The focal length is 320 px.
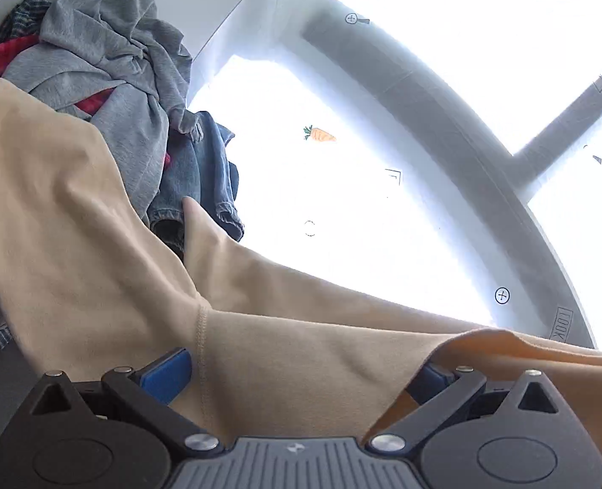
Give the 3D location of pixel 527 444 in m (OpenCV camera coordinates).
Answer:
(0.051, 0.042, 0.046)

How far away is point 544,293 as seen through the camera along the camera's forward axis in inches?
15.51

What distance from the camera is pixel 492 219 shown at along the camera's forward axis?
42.3 centimetres

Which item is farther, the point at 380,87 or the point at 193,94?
the point at 193,94

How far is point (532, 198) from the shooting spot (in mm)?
394

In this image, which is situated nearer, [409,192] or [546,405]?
[546,405]

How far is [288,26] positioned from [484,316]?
2.066 ft

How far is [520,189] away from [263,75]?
1.622 feet

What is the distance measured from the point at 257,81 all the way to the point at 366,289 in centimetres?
44.3

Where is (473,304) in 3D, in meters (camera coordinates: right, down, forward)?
(0.277, 0.090, 0.449)

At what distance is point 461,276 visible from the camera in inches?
17.89

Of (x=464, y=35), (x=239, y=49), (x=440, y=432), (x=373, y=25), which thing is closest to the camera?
(x=440, y=432)

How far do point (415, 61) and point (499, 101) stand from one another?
5.89 inches

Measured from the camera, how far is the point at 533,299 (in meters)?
0.403

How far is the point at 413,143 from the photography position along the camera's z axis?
0.461 m

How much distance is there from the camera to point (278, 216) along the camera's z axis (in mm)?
592

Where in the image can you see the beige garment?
[82,238]

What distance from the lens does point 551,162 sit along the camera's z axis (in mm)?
373
